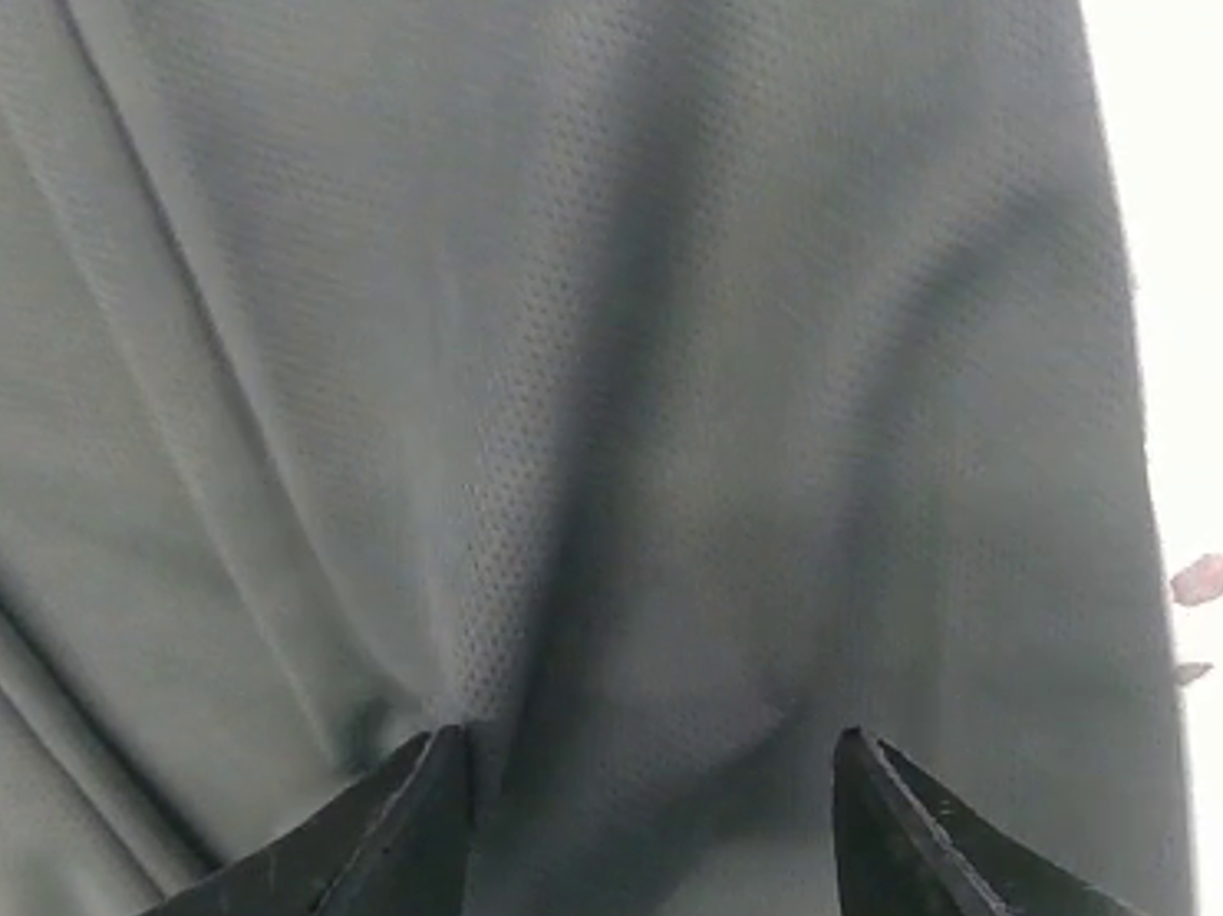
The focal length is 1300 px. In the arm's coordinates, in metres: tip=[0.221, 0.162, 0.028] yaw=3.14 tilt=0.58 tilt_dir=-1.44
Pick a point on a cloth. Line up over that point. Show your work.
Cloth: at (242, 291)
Going straight down, the gripper lands at: (657, 722)
Gap right in the image ≈ -0.047 m
Gap up in the image ≈ 0.052 m
Image right, in the arm's axes = (cos(yaw), sin(yaw)) = (cos(3.14), sin(3.14)) = (-1.000, 0.002)
Image up, in the arm's axes = (-sin(yaw), cos(yaw)) = (-0.002, -1.000)
Move = gap right * image right + gap up * image up = -0.047 * (-1.000, 0.002) + 0.052 * (-0.002, -1.000) = (0.047, -0.052) m
New position = tip + move = (0.221, 0.162) + (0.047, -0.052) = (0.268, 0.110) m
Distance to move = sqrt(0.047^2 + (-0.052)^2) = 0.070 m
Lined up before the move (within 0.02 m)? 0.070 >= 0.02, so no
